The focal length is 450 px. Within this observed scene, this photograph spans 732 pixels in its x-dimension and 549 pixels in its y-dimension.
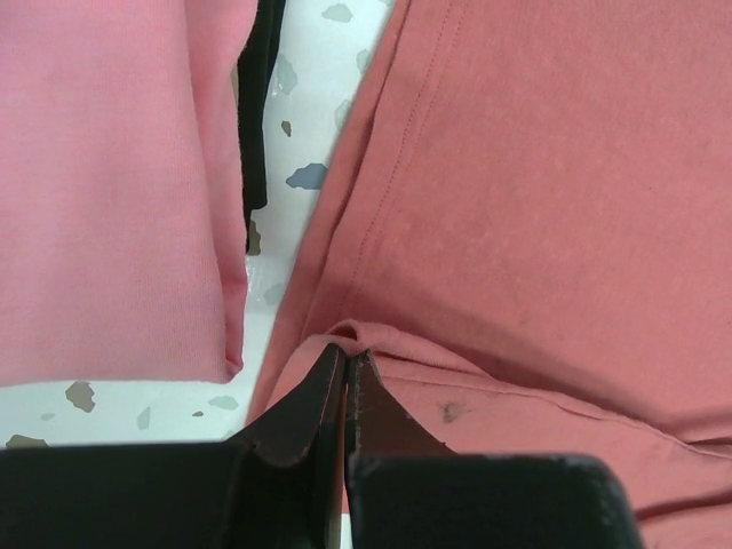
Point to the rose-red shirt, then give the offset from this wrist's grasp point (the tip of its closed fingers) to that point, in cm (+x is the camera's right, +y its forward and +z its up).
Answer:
(514,193), offset (7.3, 5.6, 6.3)

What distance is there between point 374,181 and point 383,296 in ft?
0.179

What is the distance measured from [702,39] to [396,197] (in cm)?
14.6

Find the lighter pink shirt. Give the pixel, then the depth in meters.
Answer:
(104,182), 0.109 meters

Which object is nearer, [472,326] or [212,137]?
[212,137]

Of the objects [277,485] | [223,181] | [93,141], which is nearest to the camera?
[277,485]

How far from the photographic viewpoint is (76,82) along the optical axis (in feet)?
0.332

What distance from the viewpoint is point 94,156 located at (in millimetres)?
107

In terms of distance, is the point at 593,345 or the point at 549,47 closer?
the point at 549,47

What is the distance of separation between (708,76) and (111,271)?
245 mm

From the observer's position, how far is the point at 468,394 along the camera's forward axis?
0.232m

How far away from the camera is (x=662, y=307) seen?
238 millimetres

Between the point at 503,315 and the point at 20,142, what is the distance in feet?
0.655

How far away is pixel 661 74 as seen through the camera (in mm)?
191

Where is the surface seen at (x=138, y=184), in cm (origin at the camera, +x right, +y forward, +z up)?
(-5.9, 11.0, 2.3)

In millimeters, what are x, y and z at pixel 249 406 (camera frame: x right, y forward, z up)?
(-61, 219, -63)

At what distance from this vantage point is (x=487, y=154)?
0.195m

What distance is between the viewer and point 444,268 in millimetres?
212

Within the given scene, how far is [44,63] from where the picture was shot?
0.324 ft
